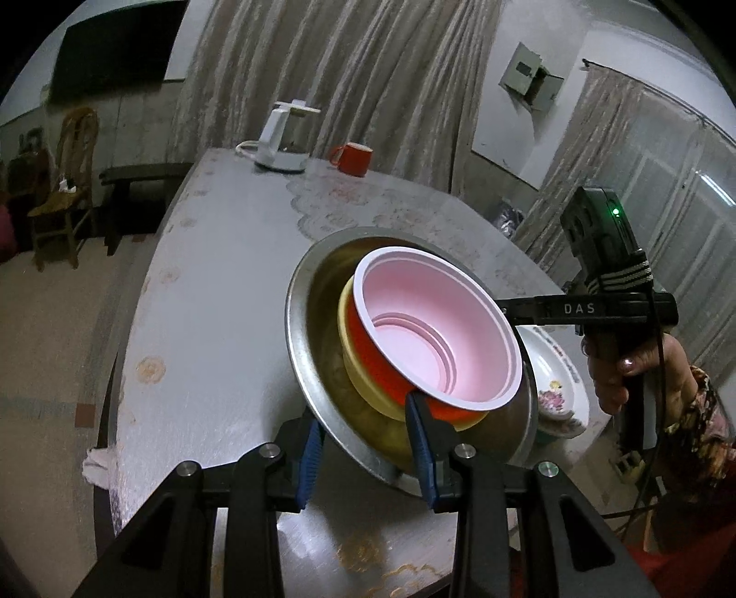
The spot at column 353, row 251 is farther from the camera than the big steel bowl at column 318, row 359 by 5.2 cm.
Straight-line distance, the big steel bowl at column 318, row 359 to the yellow bowl at column 364, row 382: 2.2 cm.
Relative to the camera, the yellow bowl at column 364, row 382 sits at a depth of 12.2 cm.
The depth of the spot at column 271, row 377 is 21.0 cm.
Out of the spot at column 230, row 215 and the spot at column 359, row 281, closest to the camera is the spot at column 359, row 281.
Of the spot at column 459, row 103 and the spot at column 513, row 217, the one with the larger depth is the spot at column 513, row 217.
The estimated distance from the spot at column 565, row 288 to the spot at column 459, row 103 is 164.2 cm.
